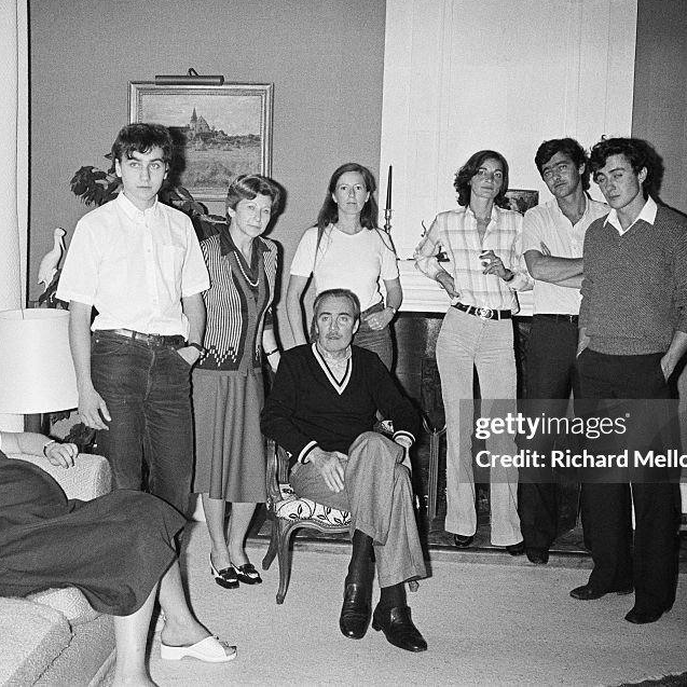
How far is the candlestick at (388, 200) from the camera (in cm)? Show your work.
Endpoints: (390, 164), (388, 235)
Physical size ≈ 35.7 cm
Size in the image = √((390 − 388)² + (235 − 164)²) = 71 px
Focal length ≈ 880 px
Depth = focal length × physical size / size in the image = 880 × 35.7 / 71 = 442.5 cm
